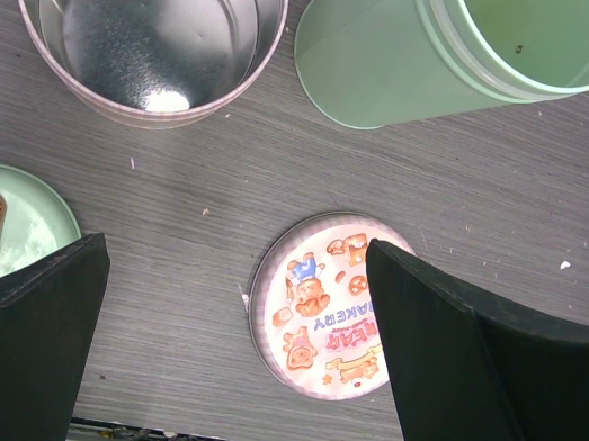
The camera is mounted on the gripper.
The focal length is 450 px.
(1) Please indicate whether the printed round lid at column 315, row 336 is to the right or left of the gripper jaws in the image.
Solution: right
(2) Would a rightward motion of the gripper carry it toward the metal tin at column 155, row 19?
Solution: no
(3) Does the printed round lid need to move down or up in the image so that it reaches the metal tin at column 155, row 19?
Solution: up
